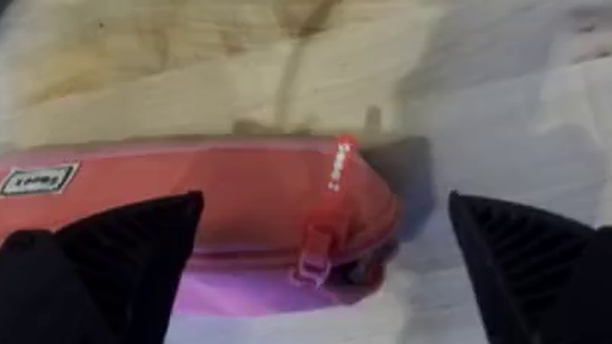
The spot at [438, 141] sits twenty-eight centimetres from the camera.
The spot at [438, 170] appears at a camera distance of twenty-nine centimetres.
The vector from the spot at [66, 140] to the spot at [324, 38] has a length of sixteen centimetres.
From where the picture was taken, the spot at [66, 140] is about thirty-one centimetres away.
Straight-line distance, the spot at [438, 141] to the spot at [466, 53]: five centimetres.
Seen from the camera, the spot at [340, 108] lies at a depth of twenty-nine centimetres.
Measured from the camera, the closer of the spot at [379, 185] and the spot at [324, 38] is the spot at [379, 185].
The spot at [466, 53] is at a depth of twenty-seven centimetres.
